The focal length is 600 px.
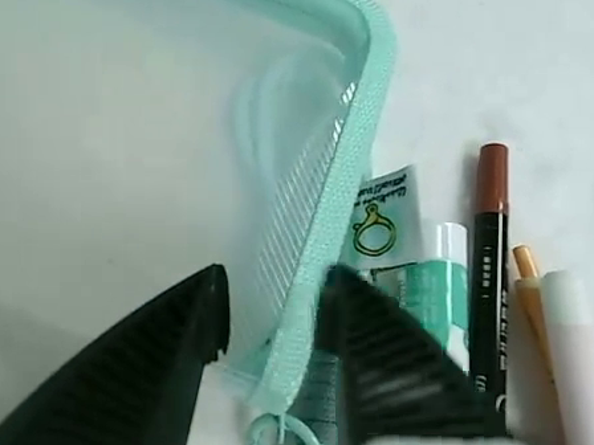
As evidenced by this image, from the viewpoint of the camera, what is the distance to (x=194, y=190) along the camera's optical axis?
0.18 metres

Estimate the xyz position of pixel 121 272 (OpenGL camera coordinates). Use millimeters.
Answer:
(-49, -14, -166)

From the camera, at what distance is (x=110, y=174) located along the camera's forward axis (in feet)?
0.57

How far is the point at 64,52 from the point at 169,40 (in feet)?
0.11

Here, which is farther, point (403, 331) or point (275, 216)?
point (275, 216)

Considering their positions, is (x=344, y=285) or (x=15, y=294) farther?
(x=15, y=294)

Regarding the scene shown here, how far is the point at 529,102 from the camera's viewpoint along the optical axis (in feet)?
0.71

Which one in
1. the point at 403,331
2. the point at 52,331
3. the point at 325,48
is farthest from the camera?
the point at 325,48

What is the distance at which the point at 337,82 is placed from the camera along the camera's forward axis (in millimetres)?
199

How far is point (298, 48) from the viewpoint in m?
0.20

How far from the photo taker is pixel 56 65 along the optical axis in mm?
177

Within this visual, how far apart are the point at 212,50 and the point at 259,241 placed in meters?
0.07

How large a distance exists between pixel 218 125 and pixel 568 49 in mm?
136

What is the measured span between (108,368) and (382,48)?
12.1cm

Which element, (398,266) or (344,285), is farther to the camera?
(398,266)

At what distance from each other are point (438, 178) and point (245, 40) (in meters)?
0.08

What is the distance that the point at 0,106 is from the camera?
0.558 ft

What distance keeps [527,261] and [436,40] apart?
84 mm

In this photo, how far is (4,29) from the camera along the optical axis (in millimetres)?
176

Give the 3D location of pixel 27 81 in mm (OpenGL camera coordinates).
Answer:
(-81, 42, -174)

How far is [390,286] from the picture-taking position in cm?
17.6

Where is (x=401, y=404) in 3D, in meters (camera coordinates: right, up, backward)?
(0.016, -0.027, -0.092)

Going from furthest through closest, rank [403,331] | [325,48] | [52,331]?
1. [325,48]
2. [52,331]
3. [403,331]
